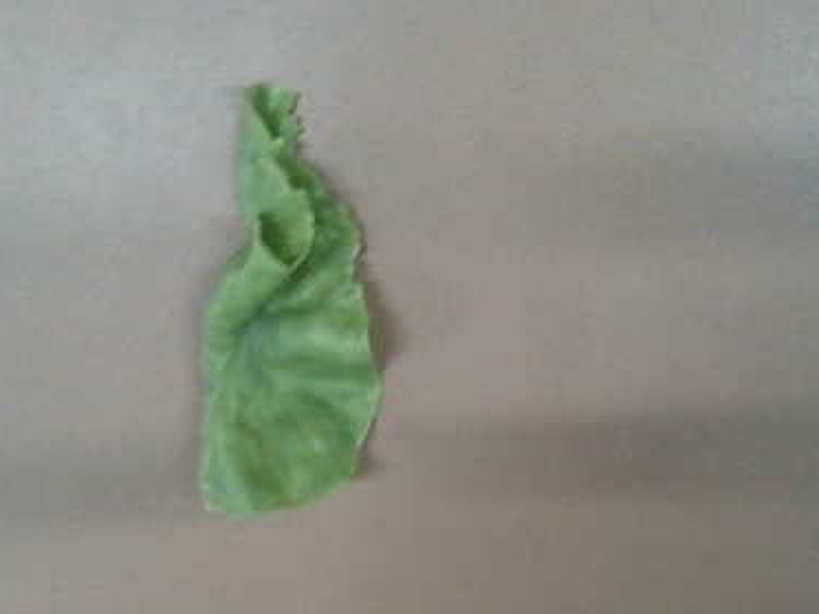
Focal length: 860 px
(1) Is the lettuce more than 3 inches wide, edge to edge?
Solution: no
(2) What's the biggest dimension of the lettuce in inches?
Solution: 6
